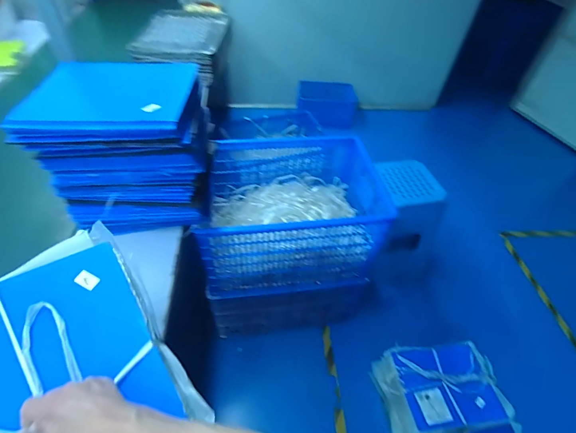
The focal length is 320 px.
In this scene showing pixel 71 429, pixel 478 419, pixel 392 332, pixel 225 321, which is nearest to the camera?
pixel 71 429

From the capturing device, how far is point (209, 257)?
3.508 feet

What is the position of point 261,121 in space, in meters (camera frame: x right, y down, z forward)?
(-0.186, -0.664, 2.232)

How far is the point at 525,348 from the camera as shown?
1.73m

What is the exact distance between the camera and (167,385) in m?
0.46

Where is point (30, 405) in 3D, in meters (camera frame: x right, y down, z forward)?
(-0.300, 0.219, 0.370)

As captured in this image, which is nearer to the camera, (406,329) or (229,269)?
(229,269)

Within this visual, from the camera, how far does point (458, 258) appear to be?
7.502 ft

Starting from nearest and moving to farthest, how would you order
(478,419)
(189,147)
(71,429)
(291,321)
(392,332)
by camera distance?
(71,429) → (189,147) → (478,419) → (291,321) → (392,332)

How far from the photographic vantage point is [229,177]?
1.41 metres

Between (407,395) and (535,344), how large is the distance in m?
1.03

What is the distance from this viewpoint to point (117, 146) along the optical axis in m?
0.73

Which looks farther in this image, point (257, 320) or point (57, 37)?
point (57, 37)

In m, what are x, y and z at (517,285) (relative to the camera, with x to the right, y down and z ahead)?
(1.387, 0.418, 1.924)

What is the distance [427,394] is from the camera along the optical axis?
1.17 m

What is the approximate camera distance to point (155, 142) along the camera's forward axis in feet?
2.35

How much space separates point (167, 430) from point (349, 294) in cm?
142.3

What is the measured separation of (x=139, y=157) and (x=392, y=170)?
3.848 ft

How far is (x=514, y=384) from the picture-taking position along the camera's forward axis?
1.73 m

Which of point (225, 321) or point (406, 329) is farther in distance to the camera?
point (406, 329)

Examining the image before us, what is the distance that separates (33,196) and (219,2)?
6.238 feet

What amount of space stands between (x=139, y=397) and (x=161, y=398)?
0.03 meters

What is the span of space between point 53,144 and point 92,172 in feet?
0.32
